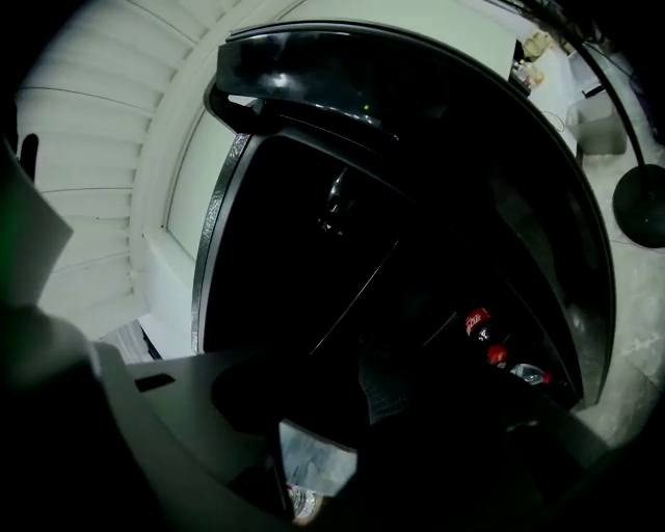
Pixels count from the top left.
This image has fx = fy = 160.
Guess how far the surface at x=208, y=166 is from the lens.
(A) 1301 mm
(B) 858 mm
B
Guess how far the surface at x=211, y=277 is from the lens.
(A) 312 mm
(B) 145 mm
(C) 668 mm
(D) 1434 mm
B
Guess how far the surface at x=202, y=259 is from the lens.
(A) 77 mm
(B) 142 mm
B
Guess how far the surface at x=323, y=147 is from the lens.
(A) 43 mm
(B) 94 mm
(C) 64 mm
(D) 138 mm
B
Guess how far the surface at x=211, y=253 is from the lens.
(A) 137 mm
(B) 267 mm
A
